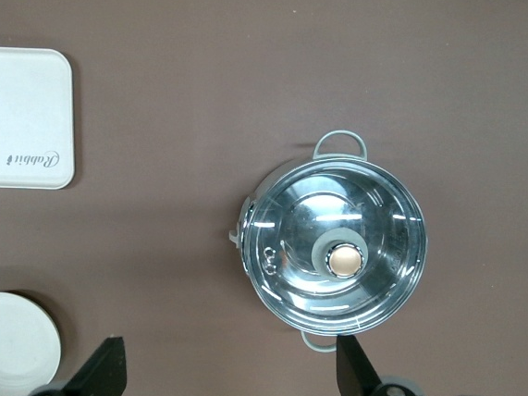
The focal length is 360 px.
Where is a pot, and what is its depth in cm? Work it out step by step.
Location: (329, 237)
Opposite edges: (263, 303), (400, 183)
Apparent span = √((400 − 263)² + (303 − 183)²) = 182 px
Real span ≈ 24.1 cm
Distance = focal length × real span ÷ apparent span = 360 × 24.1 ÷ 182 = 47.7 cm
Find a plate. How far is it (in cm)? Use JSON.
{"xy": [8, 344], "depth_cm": 63.4}
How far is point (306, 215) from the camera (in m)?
0.577
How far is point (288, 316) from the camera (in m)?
0.482
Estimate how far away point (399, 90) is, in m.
0.576
